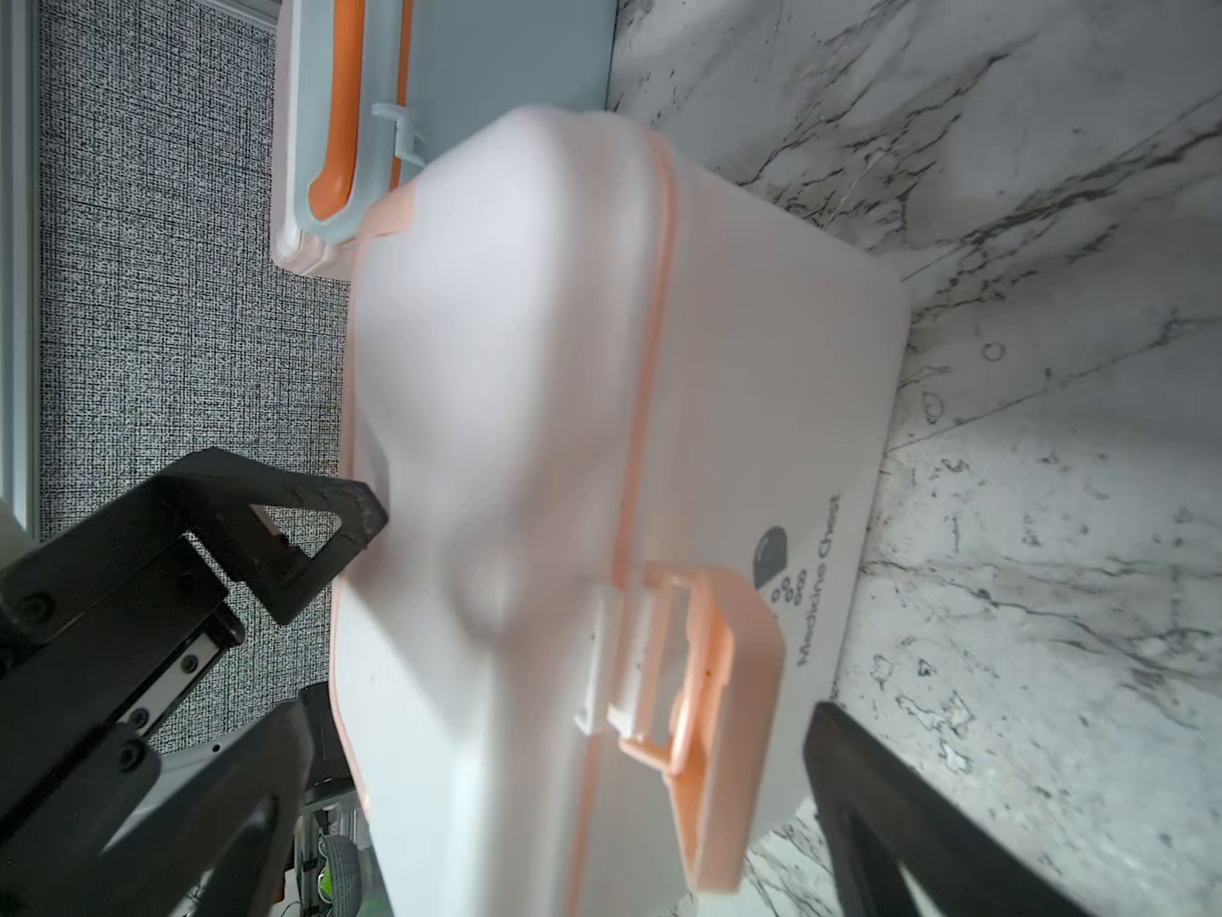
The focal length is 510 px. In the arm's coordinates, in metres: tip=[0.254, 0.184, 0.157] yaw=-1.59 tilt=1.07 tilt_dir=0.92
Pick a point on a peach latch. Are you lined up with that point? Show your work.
Peach latch: pixel (712, 756)
Spot straight below the gripper: (635, 714)
Gap right in the image ≈ 0.018 m
Gap up in the image ≈ -0.001 m
Image right, in the arm's axes = (cos(yaw), sin(yaw)) = (cos(-1.59), sin(-1.59)) = (-0.019, -1.000)
Image up, in the arm's axes = (-sin(yaw), cos(yaw)) = (1.000, -0.019)
Move = gap right × image right + gap up × image up = 0.018 × (-0.019, -1.000) + (-0.001) × (1.000, -0.019) = (-0.001, -0.018) m
Target = tip + move = (0.254, 0.184) + (-0.001, -0.018) = (0.253, 0.166) m
Length of the move = √((-0.001)² + (-0.018)²) = 0.018 m
Lined up (within 0.02 m)? 0.018 < 0.02, so yes
